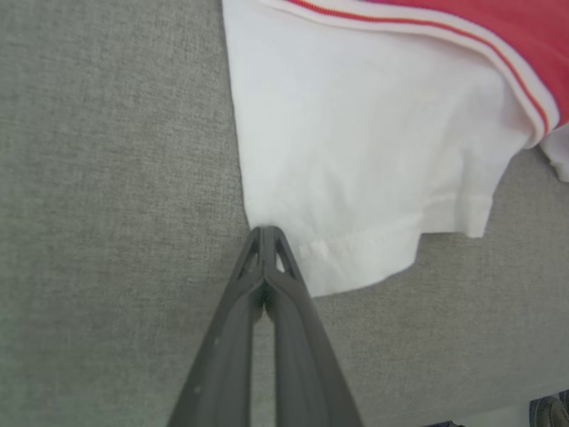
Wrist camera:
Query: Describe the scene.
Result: A white and red piece of fabric, apparently a garment, lies on a grey textured surface. A dark gripper reaches in from the bottom, with its tips at the edge of the white part. Some dark, cluttered items are partly visible in the bottom right corner.
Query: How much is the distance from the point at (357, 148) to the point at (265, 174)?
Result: Best guess: 34 mm.
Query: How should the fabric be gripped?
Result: Pinch its edge gently.
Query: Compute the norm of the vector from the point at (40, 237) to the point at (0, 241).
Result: It's about 10 mm.
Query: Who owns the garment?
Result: Can't tell from the photo.
